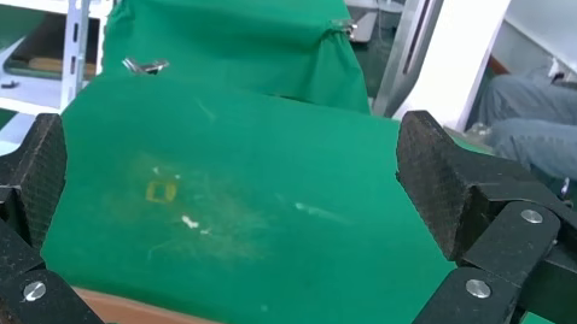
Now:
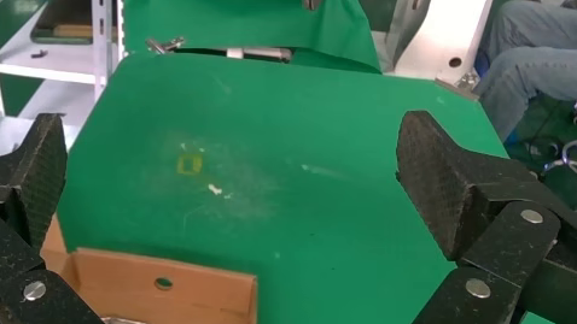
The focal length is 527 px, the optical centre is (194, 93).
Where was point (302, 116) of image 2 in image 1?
[296, 150]
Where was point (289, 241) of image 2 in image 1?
[278, 291]
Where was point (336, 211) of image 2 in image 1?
[336, 259]
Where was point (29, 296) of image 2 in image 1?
on the gripper
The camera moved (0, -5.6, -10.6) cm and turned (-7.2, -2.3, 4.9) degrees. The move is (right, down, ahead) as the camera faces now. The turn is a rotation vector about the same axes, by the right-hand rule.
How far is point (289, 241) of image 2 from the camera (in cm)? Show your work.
Match in image 1: (278, 291)
Lens distortion: small
Without the rotation = (278, 291) rotated by (7.2, 2.3, -4.9) degrees = (310, 211)
Parallax in y = 211 - 241 = -30 px
Pixels from centre = 211 - 93 = 118 px
Depth = (focal length * move down - pixels from centre * move ahead) / parallax = (527 * (-5.6) - 118 * (-10.6)) / (-30) = (-2951.2 - (-1250.8)) / (-30) = -1700.4 / (-30) = 56.7 cm
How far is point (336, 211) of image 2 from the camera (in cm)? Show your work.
Match in image 1: (336, 259)
Lens distortion: small
Without the rotation = (336, 259) rotated by (7.2, 2.3, -4.9) degrees = (365, 177)
Parallax in y = 177 - 211 = -34 px
Pixels from centre = 177 - 93 = 84 px
Depth = (focal length * move down - pixels from centre * move ahead) / parallax = (527 * (-5.6) - 84 * (-10.6)) / (-34) = (-2951.2 - (-890.4)) / (-34) = -2060.8 / (-34) = 60.6 cm
